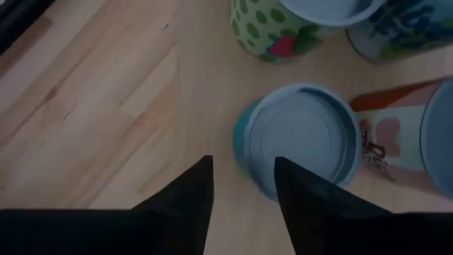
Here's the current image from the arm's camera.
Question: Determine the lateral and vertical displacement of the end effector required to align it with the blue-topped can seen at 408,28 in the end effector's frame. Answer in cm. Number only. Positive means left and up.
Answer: (-8.5, 6.5)

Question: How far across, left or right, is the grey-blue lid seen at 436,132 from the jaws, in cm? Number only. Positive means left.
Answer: -8.4

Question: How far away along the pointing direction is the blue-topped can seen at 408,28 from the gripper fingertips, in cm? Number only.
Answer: 3.5

